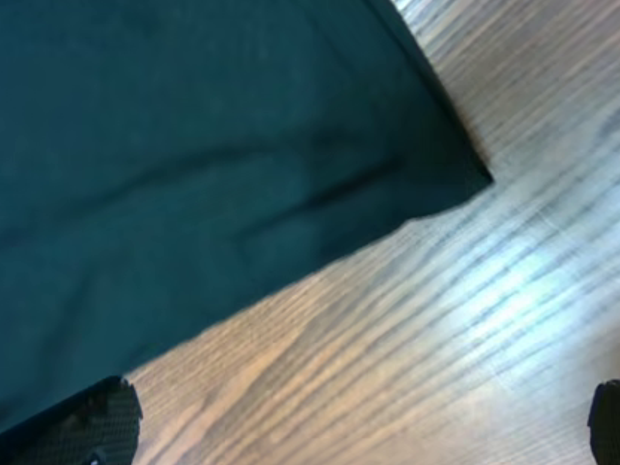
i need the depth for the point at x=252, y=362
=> Approximately 24.9 centimeters.
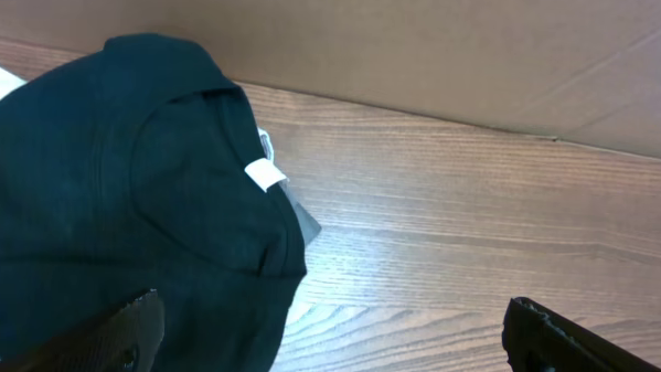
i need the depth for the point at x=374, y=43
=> Approximately 36.2 centimeters.
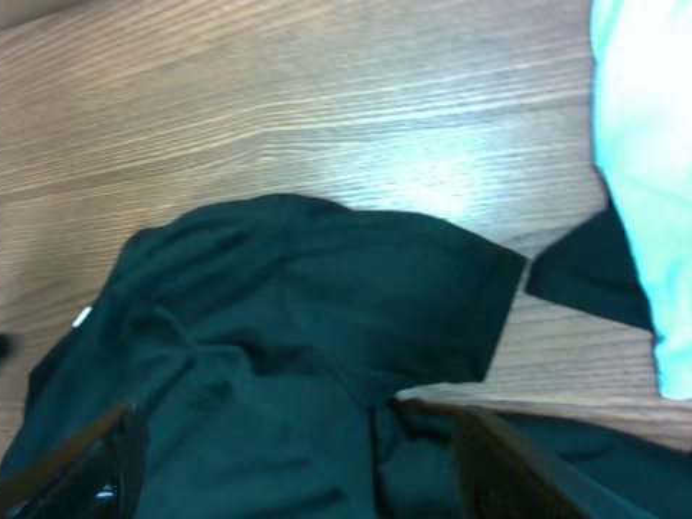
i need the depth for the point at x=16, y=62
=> Approximately 42.8 centimeters.
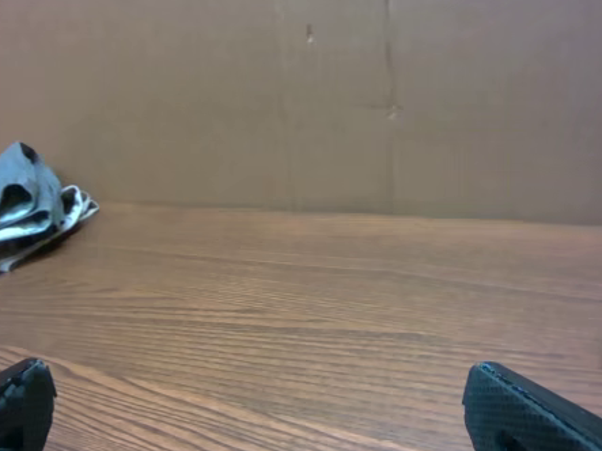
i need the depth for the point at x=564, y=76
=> Approximately 52.6 centimeters.
